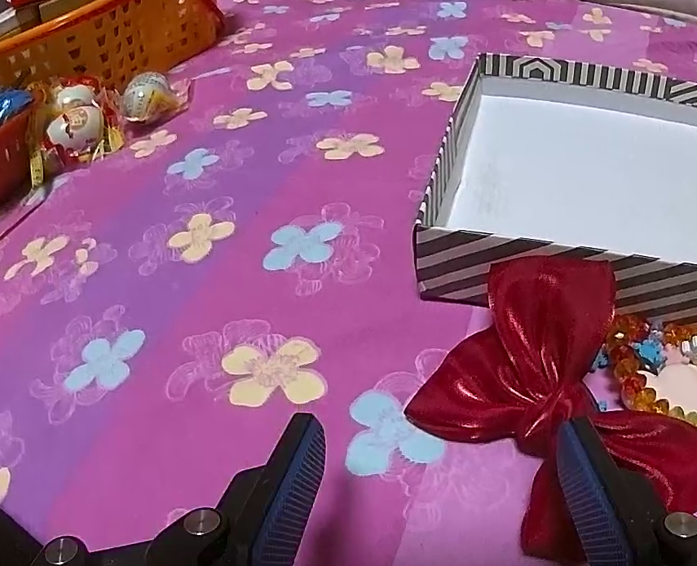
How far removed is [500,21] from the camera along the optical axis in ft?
1.79

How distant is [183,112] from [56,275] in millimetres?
205

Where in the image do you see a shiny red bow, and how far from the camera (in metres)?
(551, 386), 0.147 metres

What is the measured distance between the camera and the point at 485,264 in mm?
185

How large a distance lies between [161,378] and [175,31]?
0.47m

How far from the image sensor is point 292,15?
2.083 feet

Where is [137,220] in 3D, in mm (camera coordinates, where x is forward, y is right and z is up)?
(292, -132, 39)

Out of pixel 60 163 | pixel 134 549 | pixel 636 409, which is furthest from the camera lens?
pixel 60 163

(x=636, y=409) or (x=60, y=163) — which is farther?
(x=60, y=163)

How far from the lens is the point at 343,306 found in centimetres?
21.4

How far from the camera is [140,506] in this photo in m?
0.16

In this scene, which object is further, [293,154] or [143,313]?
[293,154]

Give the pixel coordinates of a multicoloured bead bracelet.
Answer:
(681, 378)

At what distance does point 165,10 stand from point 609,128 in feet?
1.57

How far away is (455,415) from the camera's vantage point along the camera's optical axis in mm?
159

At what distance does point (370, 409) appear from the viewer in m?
0.18

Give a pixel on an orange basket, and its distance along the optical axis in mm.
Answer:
[118, 24], 421 mm

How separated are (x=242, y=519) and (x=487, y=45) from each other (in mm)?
473

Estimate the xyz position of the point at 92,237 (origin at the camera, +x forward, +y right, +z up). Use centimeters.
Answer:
(28.8, -16.3, 3.0)

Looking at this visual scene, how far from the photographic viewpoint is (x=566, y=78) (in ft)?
1.06
